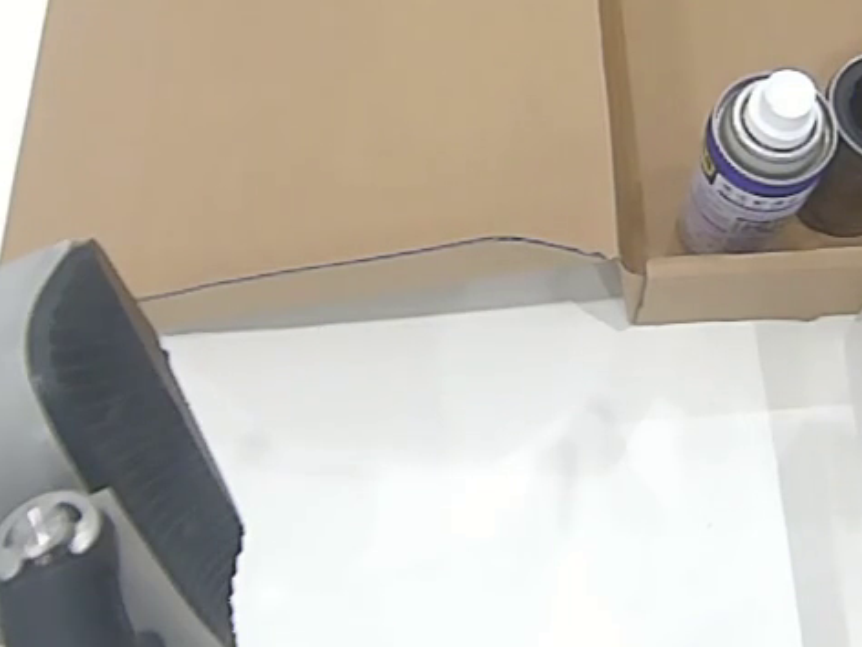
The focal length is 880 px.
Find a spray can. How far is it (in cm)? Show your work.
Location: (773, 132)
Edges: (703, 150), (816, 181)
Size in the image = √((816 − 703)² + (181 − 150)²) = 117 px
Physical size ≈ 4.0 cm
Depth = focal length × physical size / size in the image = 880 × 4.0 / 117 = 30.1 cm
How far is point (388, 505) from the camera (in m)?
0.347
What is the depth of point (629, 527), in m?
0.345
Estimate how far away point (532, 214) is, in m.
0.325
